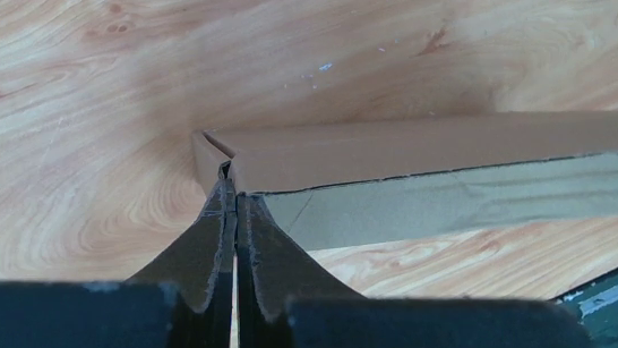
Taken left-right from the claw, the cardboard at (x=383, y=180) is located 2 inches right.
